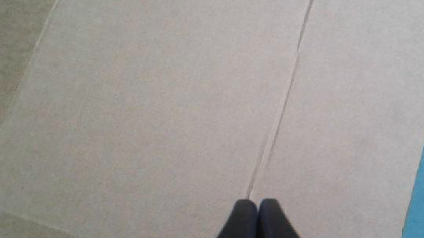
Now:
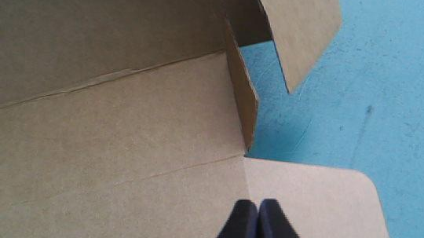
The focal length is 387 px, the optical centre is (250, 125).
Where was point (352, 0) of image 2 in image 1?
out of view
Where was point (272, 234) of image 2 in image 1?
on the gripper
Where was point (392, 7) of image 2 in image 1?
out of view
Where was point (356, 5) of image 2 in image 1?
out of view
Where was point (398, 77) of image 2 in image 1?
out of view
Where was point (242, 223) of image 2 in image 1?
on the gripper
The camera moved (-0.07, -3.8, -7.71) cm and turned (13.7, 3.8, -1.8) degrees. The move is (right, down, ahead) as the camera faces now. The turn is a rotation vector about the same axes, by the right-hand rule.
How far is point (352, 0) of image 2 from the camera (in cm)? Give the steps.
In image 1: out of view, so can't triangulate
Estimated depth ≈ 47.1 cm
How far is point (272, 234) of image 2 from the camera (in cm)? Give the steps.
In image 1: it moves with the camera, so can't triangulate
Estimated depth ≈ 9.5 cm
